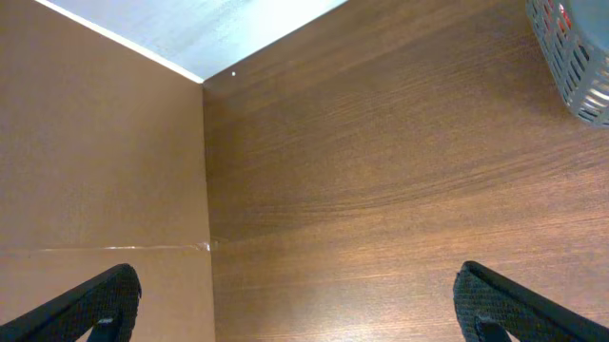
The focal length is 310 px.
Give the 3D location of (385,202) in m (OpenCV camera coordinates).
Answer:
(0.134, 0.051, 0.508)

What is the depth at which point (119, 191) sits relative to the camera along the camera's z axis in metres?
0.557

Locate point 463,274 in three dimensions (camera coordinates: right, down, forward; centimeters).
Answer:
(4.8, 3.1, 9.2)

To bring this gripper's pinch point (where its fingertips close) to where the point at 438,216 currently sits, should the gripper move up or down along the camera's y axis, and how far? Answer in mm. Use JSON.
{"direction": "down", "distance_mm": 33}

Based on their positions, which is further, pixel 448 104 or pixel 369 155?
pixel 369 155

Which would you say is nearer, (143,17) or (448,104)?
(448,104)

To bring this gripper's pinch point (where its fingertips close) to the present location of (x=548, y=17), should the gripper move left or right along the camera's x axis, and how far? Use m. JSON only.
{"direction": "right", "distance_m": 0.254}

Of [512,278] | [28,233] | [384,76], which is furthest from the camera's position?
[384,76]

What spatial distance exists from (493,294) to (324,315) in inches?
19.56

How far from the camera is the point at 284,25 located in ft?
2.180

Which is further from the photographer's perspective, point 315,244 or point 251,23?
point 251,23

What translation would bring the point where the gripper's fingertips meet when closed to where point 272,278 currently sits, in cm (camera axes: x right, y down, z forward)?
(-6.0, 17.2, 49.8)

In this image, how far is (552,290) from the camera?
1.246 feet

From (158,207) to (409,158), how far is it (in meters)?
0.485

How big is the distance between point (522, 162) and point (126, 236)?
0.642 meters

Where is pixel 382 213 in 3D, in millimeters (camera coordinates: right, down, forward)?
(127, 68, 507)

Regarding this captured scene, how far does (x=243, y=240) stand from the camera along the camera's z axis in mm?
648

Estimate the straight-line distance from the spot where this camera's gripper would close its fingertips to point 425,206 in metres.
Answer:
0.423

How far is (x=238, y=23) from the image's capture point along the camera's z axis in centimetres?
64.2

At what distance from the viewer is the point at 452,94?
48.5 centimetres

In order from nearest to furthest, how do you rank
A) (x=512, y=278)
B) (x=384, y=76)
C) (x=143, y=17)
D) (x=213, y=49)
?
(x=512, y=278) → (x=384, y=76) → (x=143, y=17) → (x=213, y=49)

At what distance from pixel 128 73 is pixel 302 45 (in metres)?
0.367

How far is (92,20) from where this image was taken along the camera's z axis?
1.918 ft

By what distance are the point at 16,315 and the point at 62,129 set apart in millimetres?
279

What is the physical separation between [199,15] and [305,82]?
248 mm

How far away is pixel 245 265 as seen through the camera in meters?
0.634

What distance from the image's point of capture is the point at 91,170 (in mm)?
526
